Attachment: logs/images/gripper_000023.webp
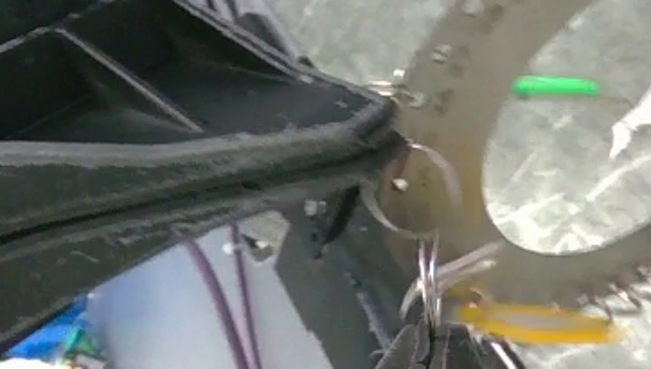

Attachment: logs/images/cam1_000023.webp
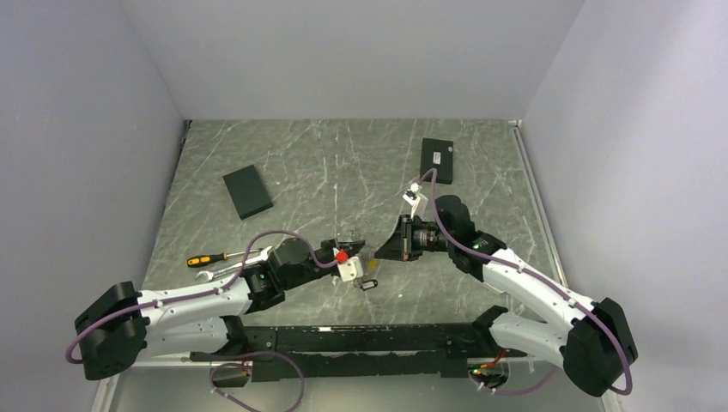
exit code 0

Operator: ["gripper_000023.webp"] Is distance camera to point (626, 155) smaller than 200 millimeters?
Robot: no
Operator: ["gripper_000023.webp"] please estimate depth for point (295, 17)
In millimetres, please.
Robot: 547 millimeters
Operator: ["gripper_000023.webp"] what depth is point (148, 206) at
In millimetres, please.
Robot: 155 millimeters
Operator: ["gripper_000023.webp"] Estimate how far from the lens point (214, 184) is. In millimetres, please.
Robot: 149 millimeters
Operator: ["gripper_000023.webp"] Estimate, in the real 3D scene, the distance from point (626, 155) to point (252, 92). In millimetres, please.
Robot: 187 millimeters
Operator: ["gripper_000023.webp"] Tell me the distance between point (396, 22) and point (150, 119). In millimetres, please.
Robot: 295 millimeters
